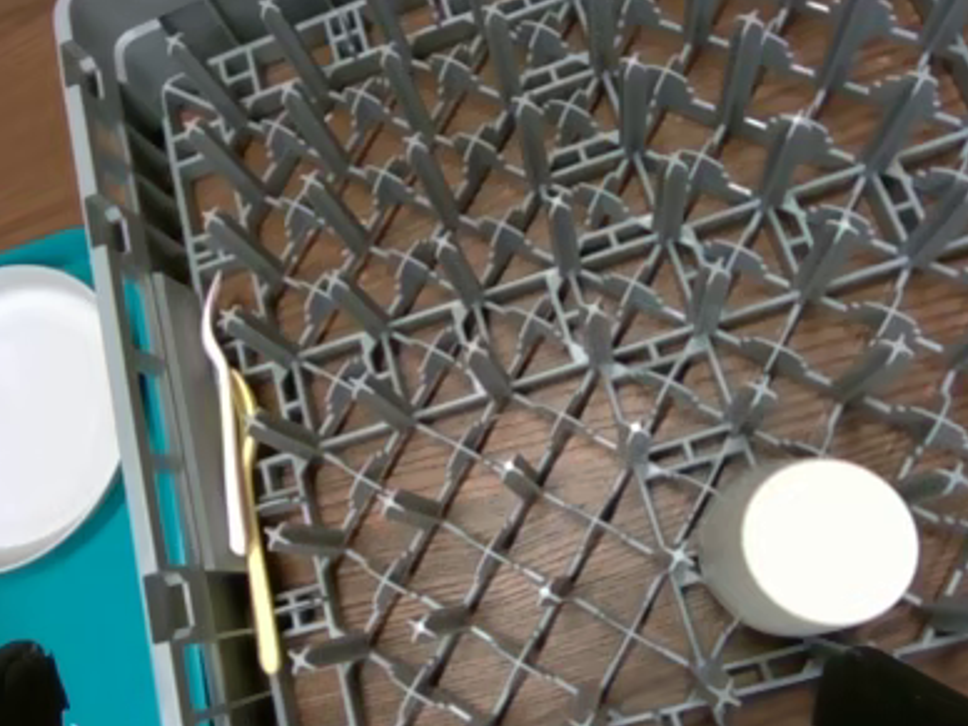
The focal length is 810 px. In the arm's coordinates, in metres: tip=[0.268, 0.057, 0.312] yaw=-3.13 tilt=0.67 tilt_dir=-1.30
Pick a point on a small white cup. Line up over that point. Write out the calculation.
Small white cup: at (807, 530)
Spot straight below the gripper: (567, 600)
Offset right in the image ≈ 0.087 m
Offset up in the image ≈ 0.028 m
Image right, in the arm's axes = (cos(yaw), sin(yaw)) = (cos(-3.13), sin(-3.13)) = (-1.000, -0.012)
Image up, in the arm's axes = (-sin(yaw), cos(yaw)) = (0.012, -1.000)
Move = offset right × image right + offset up × image up = 0.087 × (-1.000, -0.012) + 0.028 × (0.012, -1.000) = (-0.087, -0.029) m
New position = tip + move = (0.268, 0.057) + (-0.087, -0.029) = (0.181, 0.028) m
Distance to move = √((-0.087)² + (-0.029)²) = 0.092 m
Lined up to begin with (within 0.02 m)? 0.092 ≥ 0.02, so no
